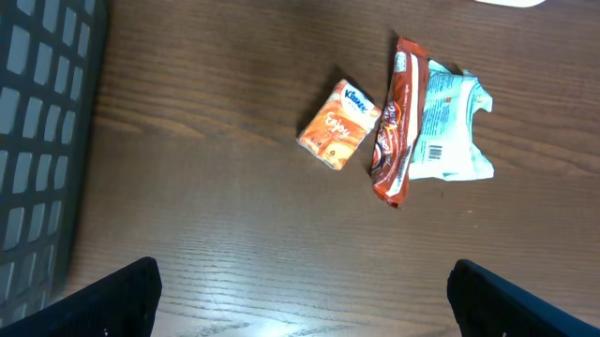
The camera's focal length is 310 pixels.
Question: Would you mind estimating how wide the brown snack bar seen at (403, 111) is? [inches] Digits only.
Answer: 1.5

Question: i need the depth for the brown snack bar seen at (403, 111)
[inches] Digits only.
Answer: 11.7

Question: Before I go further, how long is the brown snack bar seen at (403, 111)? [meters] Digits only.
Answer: 0.162

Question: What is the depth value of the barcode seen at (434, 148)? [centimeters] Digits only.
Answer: 29.6

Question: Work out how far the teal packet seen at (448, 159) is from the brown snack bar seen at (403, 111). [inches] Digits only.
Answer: 2.5

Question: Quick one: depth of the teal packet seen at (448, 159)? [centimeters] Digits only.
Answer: 29.4

